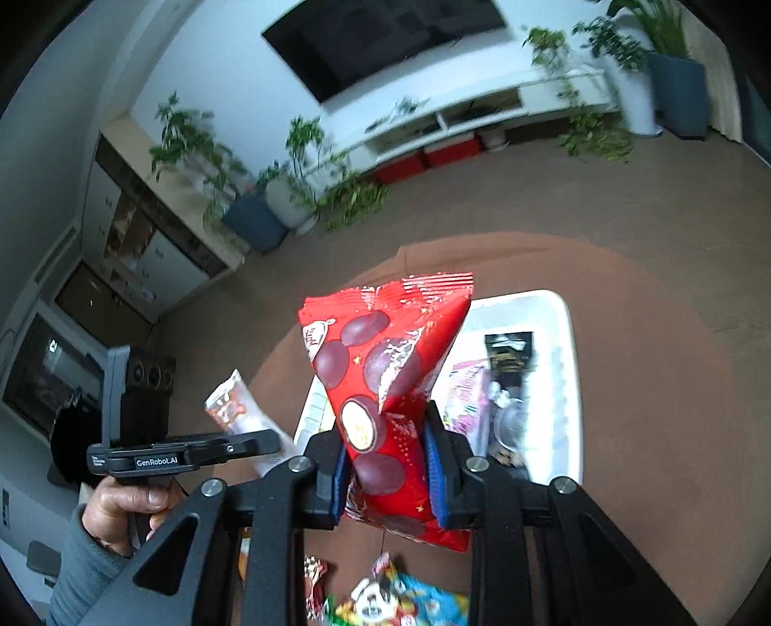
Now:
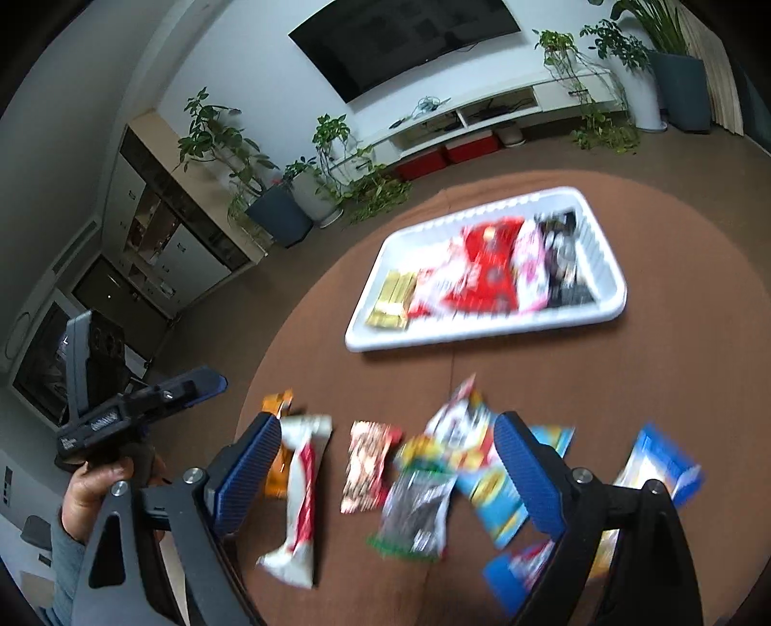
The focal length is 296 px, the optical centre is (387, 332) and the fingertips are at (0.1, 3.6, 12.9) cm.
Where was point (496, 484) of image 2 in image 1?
out of view
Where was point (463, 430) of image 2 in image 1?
[378, 606]
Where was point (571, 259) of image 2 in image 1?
[517, 434]
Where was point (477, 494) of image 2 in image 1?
out of view
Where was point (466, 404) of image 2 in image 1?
[380, 583]
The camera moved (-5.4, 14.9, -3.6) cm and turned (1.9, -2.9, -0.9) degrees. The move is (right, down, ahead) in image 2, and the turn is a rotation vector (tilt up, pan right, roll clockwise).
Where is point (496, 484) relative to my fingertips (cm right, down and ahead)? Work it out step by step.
In image 1: out of view, so can't triangulate
Depth by eye ~ 15.6 cm
Right of the camera ~ 6.7 cm
Down from the camera ~ 9.4 cm
Offset = (right, down, depth) - fingertips = (6.7, 9.4, 15.6) - (0.1, 3.6, 12.9) = (6.6, 5.8, 2.7) cm
Between the fingers? no
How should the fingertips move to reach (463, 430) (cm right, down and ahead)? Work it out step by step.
In image 1: (378, 606)
Lens distortion: too large to triangulate
Depth by eye ~ 18.4 cm
Right of the camera ~ 5.1 cm
Down from the camera ~ 6.5 cm
Offset = (right, down, depth) - fingertips = (5.1, 6.5, 18.4) - (0.1, 3.6, 12.9) = (5.0, 2.9, 5.5) cm
Between the fingers? no
